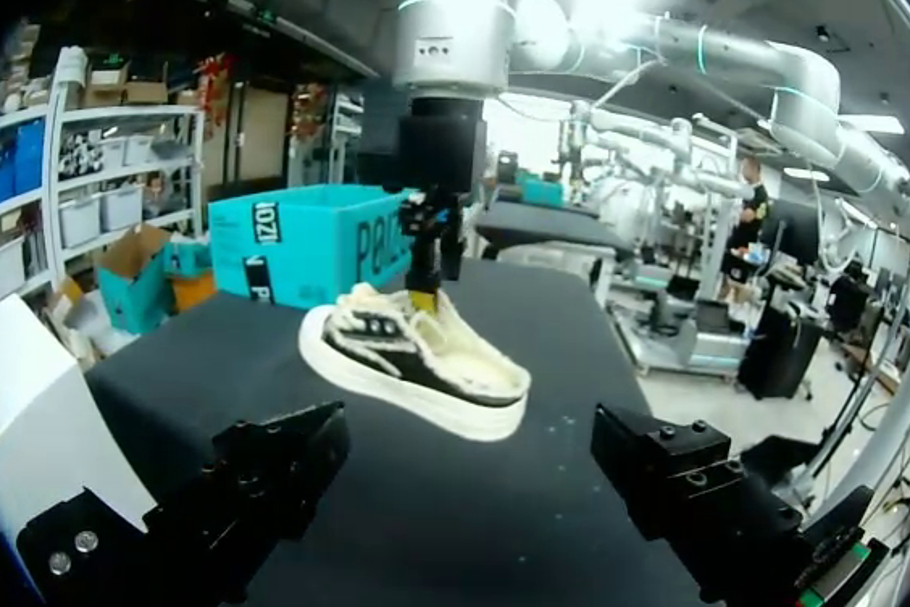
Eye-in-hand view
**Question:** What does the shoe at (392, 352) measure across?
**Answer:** Around 114mm.

